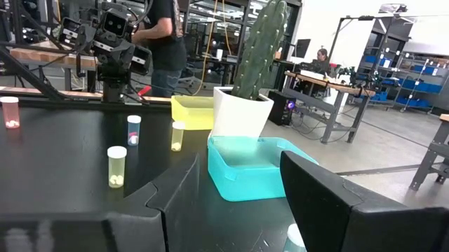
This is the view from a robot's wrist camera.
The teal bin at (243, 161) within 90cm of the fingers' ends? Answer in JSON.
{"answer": true}

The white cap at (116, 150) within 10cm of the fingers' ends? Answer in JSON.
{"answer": false}

